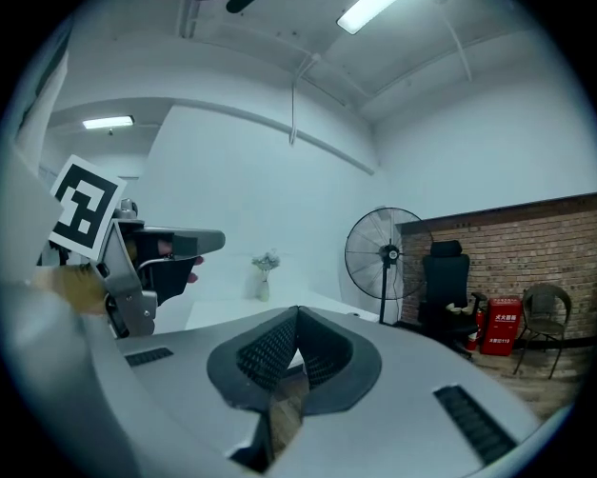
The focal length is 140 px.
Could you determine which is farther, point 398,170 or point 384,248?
point 398,170

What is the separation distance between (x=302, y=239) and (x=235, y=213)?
0.518 m

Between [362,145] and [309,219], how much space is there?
144.7 cm

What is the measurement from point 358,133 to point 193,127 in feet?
6.379

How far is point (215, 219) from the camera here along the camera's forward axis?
796 millimetres

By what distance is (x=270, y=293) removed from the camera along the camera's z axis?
93.4cm

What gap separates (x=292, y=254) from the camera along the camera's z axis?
3.444 feet

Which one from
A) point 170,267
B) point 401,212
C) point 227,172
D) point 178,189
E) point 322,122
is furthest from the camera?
point 322,122

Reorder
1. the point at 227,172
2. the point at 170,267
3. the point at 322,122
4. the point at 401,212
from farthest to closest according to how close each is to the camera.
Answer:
the point at 322,122
the point at 401,212
the point at 227,172
the point at 170,267

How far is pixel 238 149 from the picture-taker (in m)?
0.891

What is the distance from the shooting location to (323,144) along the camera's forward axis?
128.8cm

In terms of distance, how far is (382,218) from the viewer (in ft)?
3.707

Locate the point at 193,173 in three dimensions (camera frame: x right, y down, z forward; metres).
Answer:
(-0.650, -0.402, 0.733)

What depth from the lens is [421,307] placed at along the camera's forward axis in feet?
3.479

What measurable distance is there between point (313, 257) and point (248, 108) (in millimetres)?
1333

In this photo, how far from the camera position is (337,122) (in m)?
1.432

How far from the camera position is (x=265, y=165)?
99.2cm

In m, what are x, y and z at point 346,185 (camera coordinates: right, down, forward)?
(0.515, -0.585, 1.459)

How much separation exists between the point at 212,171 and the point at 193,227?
0.372 m

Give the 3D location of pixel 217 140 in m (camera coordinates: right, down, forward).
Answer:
(-0.569, -0.688, 0.813)

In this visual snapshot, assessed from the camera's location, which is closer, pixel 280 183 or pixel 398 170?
pixel 280 183

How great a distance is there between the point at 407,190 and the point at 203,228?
7.033ft

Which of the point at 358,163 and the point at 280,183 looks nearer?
the point at 280,183
